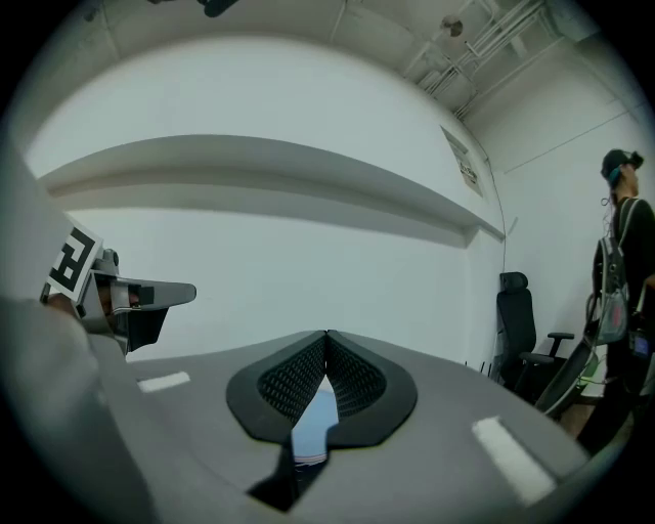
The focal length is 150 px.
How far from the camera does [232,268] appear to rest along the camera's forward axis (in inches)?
15.60

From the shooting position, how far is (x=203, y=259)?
0.368 m

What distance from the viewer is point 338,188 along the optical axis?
1.833ft

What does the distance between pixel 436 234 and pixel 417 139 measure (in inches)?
19.45

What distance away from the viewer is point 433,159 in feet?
1.921

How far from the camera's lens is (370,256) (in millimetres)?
561

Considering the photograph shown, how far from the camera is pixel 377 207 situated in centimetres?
61.1

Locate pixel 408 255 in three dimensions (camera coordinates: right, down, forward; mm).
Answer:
(342, 0, 629)

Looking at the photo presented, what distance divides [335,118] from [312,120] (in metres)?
0.090

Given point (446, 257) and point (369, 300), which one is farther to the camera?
point (446, 257)

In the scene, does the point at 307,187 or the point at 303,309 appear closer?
the point at 303,309

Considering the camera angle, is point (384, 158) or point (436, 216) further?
point (436, 216)

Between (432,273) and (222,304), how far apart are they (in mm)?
858

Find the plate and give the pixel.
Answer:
(309,425)

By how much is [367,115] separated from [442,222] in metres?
0.692

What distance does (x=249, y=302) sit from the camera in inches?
15.67

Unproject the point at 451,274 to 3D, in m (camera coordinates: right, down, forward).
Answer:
(0.682, 0.110, 0.730)

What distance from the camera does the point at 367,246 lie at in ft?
1.849
